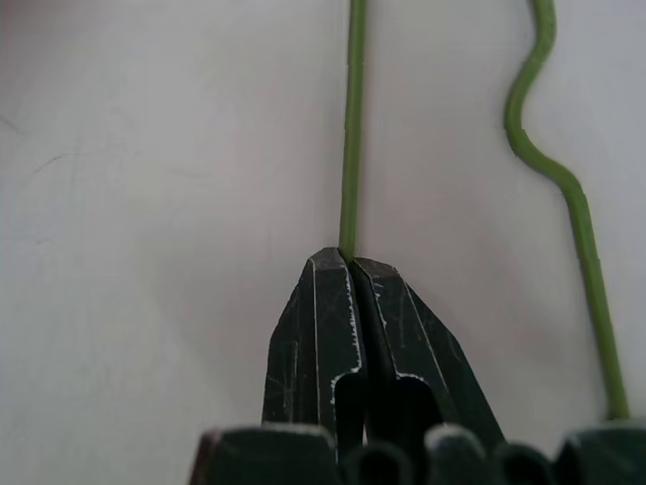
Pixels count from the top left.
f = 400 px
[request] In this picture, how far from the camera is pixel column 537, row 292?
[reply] Roughly 4 in
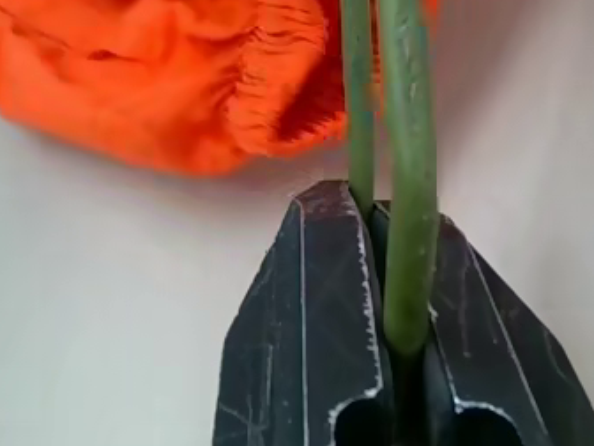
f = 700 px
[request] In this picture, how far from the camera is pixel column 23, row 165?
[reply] Roughly 10 in
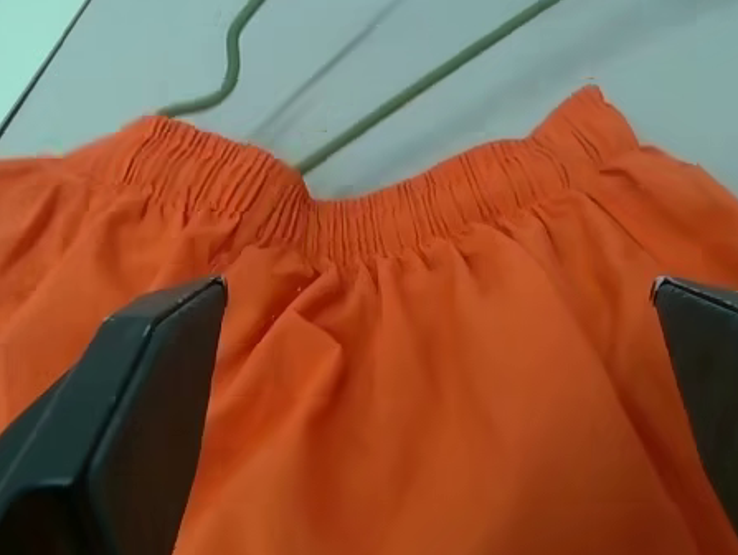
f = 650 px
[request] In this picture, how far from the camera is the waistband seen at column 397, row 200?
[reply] Roughly 8 in
